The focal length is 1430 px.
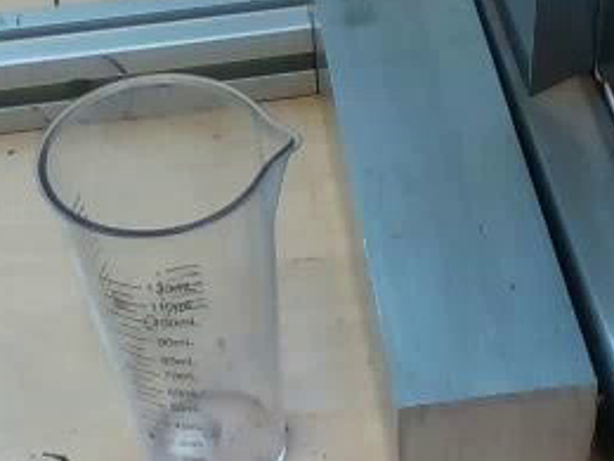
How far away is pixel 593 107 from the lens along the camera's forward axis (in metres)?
0.419

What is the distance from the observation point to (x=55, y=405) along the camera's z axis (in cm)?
41.9

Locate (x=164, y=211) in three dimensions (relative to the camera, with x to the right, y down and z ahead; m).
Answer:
(-0.036, -0.005, 0.367)

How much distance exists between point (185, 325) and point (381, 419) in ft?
0.295

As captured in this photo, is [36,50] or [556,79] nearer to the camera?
[556,79]

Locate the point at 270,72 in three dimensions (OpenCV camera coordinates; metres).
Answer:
(-0.013, -0.055, 0.510)

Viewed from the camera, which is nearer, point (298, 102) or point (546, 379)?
point (546, 379)

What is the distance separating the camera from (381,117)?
1.397ft

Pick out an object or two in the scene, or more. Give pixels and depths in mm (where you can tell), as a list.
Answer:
- clear measuring glass (175,284)
- grey metal bar (423,131): 420 mm

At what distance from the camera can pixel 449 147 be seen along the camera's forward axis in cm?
41.5

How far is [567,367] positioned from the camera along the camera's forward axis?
354 mm

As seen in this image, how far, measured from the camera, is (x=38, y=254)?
0.464 m

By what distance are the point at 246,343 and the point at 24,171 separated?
16.9cm

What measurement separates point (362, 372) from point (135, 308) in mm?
106

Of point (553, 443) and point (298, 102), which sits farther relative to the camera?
point (298, 102)

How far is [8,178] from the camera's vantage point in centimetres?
49.0

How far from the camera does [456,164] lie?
0.410 meters

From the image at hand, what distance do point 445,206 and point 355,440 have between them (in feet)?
0.232
